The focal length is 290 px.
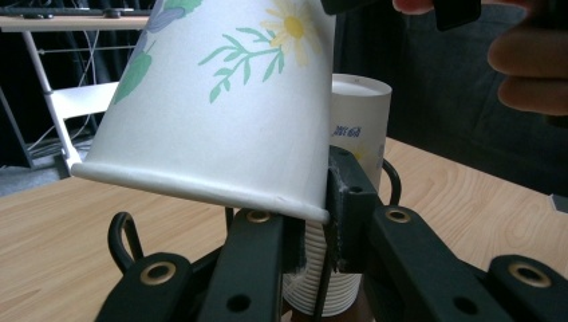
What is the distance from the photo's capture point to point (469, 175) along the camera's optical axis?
469 mm

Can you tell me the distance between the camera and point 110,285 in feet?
0.871

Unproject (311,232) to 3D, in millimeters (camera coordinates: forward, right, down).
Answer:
(195, 18, 48)

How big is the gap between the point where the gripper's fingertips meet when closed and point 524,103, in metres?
0.112

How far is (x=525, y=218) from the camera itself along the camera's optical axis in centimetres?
37.7

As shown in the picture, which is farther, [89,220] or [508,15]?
[508,15]

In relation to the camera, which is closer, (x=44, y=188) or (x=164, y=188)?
(x=164, y=188)

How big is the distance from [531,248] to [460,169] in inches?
7.02

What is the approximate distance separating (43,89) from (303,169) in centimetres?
178.3

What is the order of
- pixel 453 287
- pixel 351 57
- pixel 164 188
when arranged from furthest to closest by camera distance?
pixel 351 57
pixel 164 188
pixel 453 287

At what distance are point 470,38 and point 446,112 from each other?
29.5cm

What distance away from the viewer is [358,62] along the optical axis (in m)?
1.485

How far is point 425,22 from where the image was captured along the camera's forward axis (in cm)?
120.5

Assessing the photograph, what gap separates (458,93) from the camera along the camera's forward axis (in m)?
1.195

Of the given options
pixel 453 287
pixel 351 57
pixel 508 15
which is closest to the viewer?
pixel 453 287

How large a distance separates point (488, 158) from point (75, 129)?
219.8 centimetres

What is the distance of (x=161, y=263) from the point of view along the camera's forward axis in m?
0.059

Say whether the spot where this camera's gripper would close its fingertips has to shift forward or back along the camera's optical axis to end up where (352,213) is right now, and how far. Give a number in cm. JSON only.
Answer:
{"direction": "back", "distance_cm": 3.7}

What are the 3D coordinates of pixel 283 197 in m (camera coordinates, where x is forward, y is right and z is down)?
(0.077, 0.000, 0.010)

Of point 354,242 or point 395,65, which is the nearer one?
point 354,242

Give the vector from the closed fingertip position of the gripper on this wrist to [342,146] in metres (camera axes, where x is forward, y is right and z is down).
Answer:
(0.055, 0.024, -0.016)

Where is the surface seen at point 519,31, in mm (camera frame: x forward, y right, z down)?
(131, 107, -59)

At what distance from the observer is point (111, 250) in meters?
0.136

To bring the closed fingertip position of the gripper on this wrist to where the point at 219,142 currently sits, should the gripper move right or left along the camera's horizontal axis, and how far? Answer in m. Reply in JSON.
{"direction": "left", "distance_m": 0.026}

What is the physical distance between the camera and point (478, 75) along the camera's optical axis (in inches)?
44.47

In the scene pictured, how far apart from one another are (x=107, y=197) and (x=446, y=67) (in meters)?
1.298
